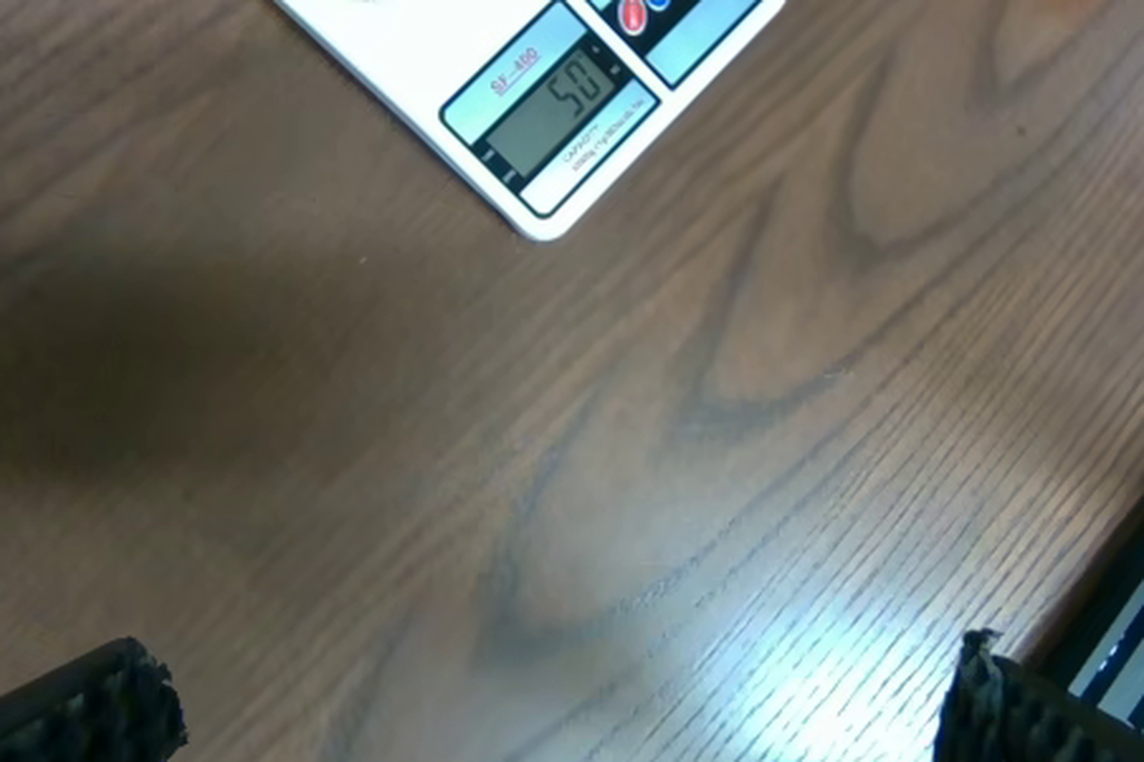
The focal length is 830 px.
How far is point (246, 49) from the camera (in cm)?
31.1
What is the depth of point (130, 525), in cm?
28.7
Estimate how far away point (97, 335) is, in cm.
29.3
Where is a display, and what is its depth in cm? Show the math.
Pixel: (563, 102)
Opposite edges: (506, 158), (599, 65)
Size in pixels = sqrt((599 - 506)^2 + (158 - 65)^2) = 132 px
Real size: about 5.1 cm
Distance = focal length * real size / size in pixels = 830 * 5.1 / 132 = 32.1 cm
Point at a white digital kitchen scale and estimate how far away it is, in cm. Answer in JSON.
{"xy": [540, 51], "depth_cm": 30.5}
